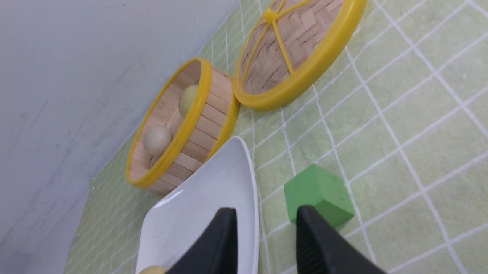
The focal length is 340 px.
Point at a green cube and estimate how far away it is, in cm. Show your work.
Position in the image: (315, 187)
Endpoints: (287, 208), (345, 188)
Size in the image = √((345 − 287)² + (208 − 188)²) = 61 px
Physical size ≈ 4.9 cm
Depth = focal length × physical size / size in the image = 340 × 4.9 / 61 = 27.3 cm
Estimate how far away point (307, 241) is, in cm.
9.6
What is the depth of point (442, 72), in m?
0.25
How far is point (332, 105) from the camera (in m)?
0.33
